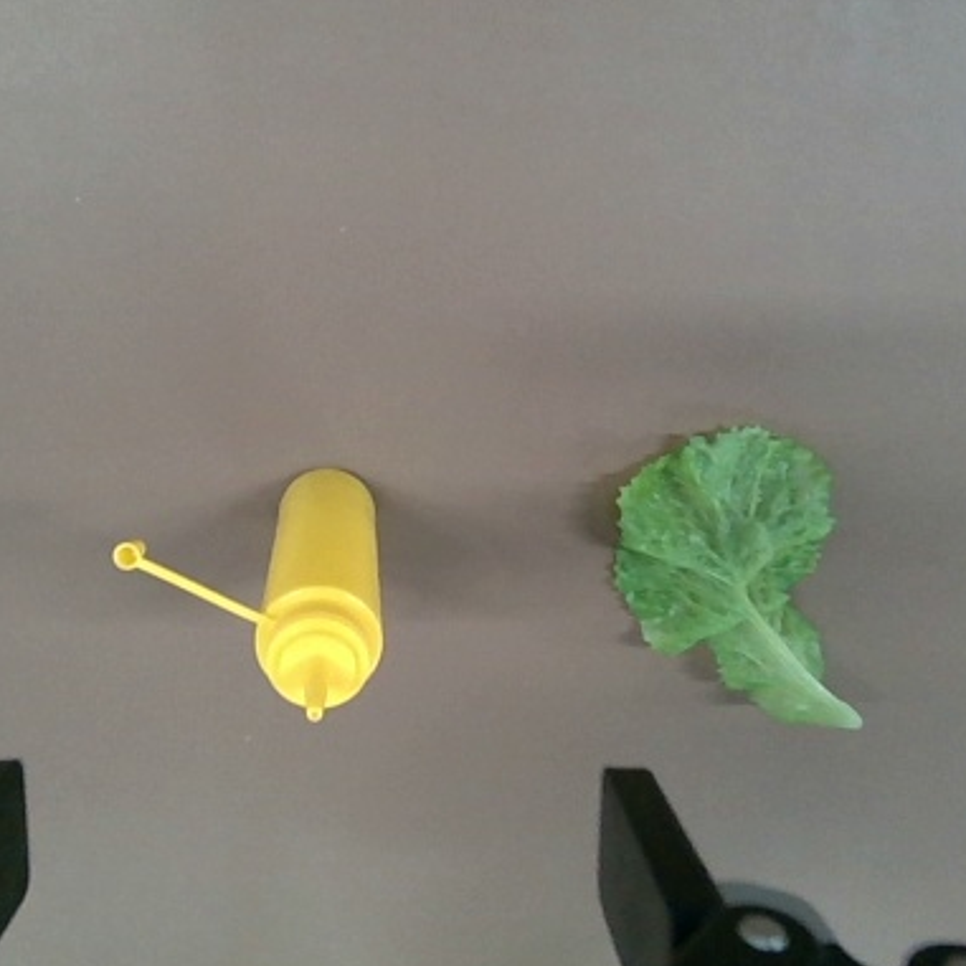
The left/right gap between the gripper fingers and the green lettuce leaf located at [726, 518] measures 18 centimetres to the right.
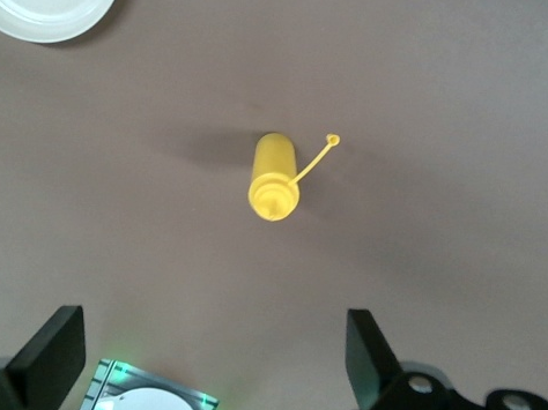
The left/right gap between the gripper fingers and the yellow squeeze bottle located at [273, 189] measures 3 centimetres to the right.
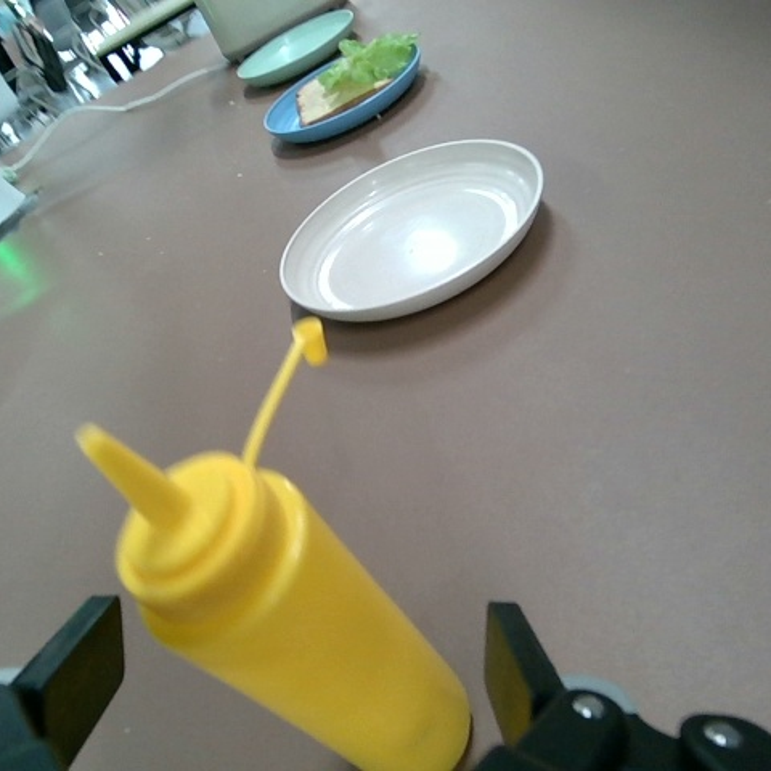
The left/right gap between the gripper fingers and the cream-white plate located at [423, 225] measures 7 centimetres to the right.
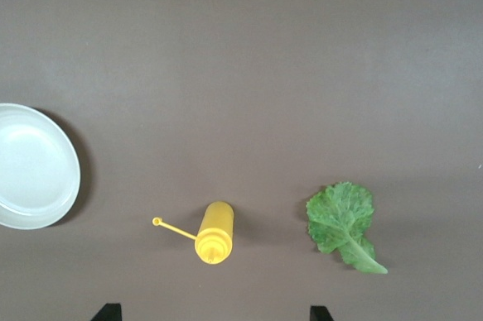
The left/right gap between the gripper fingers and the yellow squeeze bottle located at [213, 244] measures 2 centimetres to the left.
